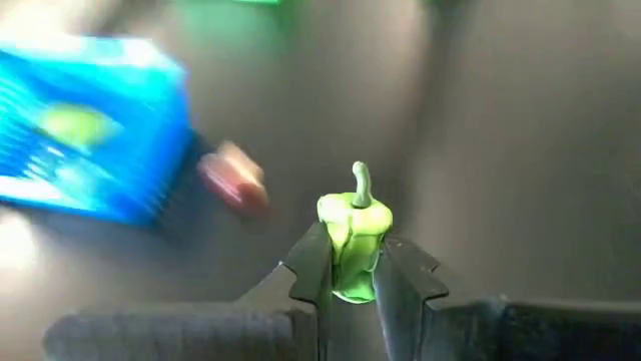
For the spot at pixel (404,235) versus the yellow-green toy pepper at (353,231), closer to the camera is the yellow-green toy pepper at (353,231).
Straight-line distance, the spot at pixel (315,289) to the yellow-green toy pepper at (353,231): 3.1 centimetres.
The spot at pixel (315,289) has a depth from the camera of 6.2 centimetres.
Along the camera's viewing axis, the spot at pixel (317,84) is 26.6 centimetres out.
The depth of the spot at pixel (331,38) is 29.3 centimetres.
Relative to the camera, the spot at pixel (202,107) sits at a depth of 26.5 centimetres.
